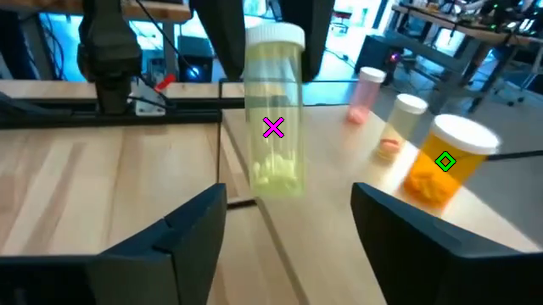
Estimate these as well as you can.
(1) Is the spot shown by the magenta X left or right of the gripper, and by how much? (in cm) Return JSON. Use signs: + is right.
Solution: {"right_cm": -0.9}
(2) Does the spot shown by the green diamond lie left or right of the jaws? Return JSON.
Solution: {"value": "right"}
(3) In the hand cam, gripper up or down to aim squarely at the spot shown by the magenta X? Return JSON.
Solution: {"value": "up"}
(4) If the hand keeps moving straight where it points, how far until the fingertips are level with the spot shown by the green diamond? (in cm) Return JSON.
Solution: {"value_cm": 9.5}
